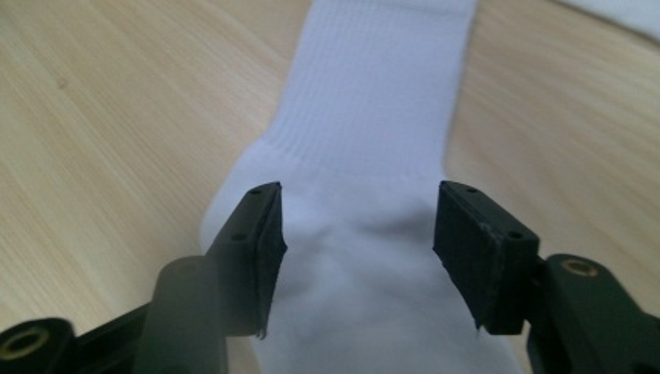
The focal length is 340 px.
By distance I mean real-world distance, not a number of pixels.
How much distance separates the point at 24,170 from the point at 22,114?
29 mm

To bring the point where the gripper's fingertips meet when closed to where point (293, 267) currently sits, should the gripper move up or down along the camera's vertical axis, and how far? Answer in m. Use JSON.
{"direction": "down", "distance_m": 0.024}

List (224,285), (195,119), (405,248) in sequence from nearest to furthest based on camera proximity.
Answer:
(224,285) → (405,248) → (195,119)

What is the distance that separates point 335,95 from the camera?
0.474ft

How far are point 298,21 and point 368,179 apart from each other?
0.083 metres

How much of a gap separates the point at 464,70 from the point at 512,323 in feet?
0.349

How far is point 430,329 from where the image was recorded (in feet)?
0.388

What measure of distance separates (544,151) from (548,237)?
0.108 ft

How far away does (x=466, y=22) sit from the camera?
147 millimetres

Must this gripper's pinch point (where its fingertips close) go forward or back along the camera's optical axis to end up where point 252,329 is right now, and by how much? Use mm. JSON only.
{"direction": "back", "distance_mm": 41}

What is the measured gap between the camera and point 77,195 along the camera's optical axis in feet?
0.474

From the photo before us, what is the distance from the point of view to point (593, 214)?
122 mm

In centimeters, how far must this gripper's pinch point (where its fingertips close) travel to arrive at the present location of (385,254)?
2.6

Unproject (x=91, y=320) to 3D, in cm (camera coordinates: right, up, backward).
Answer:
(-9.2, -5.2, -13.0)

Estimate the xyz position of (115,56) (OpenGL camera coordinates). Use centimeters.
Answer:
(-10.2, 6.2, -16.1)

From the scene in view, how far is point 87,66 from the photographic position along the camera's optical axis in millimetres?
161

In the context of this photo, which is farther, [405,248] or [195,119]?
[195,119]

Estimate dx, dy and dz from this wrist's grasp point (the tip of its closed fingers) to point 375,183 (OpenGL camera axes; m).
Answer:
(0.009, 0.008, -0.021)

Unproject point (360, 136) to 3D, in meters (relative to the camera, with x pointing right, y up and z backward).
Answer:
(0.013, 0.021, -0.139)

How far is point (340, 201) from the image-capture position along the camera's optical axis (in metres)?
0.133

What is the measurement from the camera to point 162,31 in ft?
0.531

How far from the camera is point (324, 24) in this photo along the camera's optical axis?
15.4 cm

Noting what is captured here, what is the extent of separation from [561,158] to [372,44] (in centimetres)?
8.9

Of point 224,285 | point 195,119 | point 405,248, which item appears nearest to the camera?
point 224,285

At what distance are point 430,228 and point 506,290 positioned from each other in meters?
0.058

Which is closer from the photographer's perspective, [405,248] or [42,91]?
[405,248]
